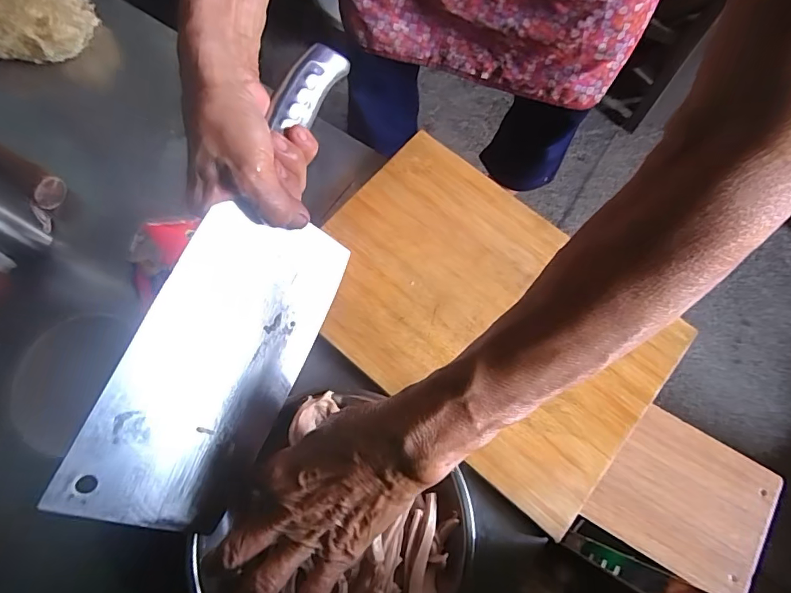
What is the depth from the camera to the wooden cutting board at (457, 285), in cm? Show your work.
Edges: (327, 220), (627, 437)
Actual size across the view: about 33.9 cm
Size in the image = sqrt((627 - 327)^2 + (437 - 220)^2) = 370 px
Focal length: about 450 px
Distance = focal length * actual size / size in the image = 450 * 33.9 / 370 = 41.2 cm
